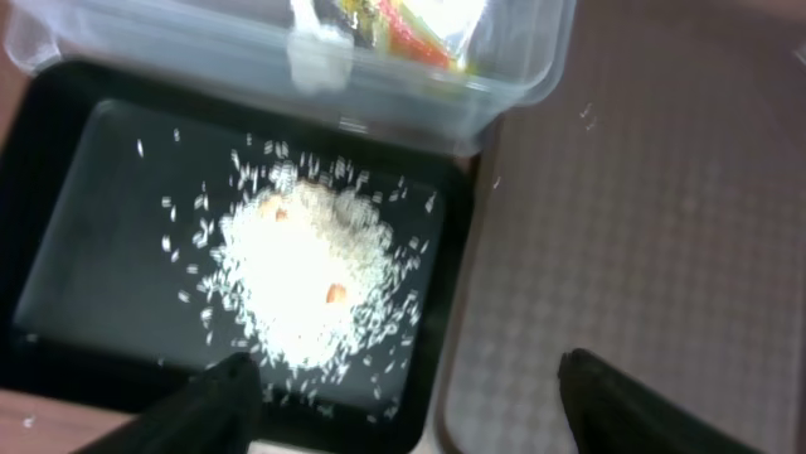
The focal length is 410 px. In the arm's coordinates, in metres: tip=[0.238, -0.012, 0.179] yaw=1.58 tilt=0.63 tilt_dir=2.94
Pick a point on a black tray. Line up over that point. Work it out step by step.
Black tray: pixel (96, 320)
Where the gripper would land: (363, 319)
Offset right in the image ≈ -0.169 m
Offset up in the image ≈ -0.001 m
Image right, in the arm's axes = (cos(yaw), sin(yaw)) = (cos(1.58), sin(1.58)) = (-0.009, 1.000)
Image up, in the arm's axes = (-sin(yaw), cos(yaw)) = (-1.000, -0.009)
Move = offset right · image right + offset up · image up = -0.169 · (-0.009, 1.000) + (-0.001) · (-1.000, -0.009) = (0.003, -0.169) m
Target = tip + move = (0.238, -0.012) + (0.003, -0.169) = (0.241, -0.181) m
Length of the move = √(0.003² + (-0.169)²) = 0.169 m
Lined up before moving (within 0.02 m)? 0.169 ≥ 0.02, so no
